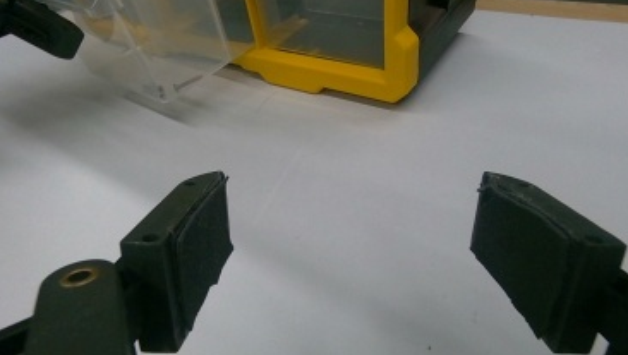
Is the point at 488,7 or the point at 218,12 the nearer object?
the point at 218,12

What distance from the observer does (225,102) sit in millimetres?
308

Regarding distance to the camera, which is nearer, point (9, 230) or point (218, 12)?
point (9, 230)

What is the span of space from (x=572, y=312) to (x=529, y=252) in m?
0.01

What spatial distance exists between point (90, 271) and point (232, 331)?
0.11 meters

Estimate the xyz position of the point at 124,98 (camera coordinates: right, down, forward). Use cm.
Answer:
(-16.8, -7.0, 33.6)

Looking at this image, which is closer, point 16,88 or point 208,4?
point 208,4

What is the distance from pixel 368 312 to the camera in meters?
0.16

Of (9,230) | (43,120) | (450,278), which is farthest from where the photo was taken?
(43,120)

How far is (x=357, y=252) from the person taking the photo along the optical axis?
7.33 inches

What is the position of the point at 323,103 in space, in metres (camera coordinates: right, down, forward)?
(0.008, -0.057, 0.288)

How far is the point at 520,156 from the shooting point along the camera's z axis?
0.22 m

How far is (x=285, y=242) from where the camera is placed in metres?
0.20

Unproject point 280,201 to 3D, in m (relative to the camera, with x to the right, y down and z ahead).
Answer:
(-0.019, 0.014, 0.219)

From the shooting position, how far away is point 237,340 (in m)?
0.16

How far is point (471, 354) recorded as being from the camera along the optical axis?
14.4 cm

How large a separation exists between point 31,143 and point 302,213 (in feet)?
0.80

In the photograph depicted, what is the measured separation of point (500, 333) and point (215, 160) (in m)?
0.19

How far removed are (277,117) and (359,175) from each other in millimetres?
90

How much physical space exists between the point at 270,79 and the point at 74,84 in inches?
8.03

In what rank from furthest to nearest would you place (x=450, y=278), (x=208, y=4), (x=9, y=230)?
(x=208, y=4), (x=9, y=230), (x=450, y=278)

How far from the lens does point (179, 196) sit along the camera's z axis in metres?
0.09

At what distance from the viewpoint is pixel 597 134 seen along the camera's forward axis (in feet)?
0.73
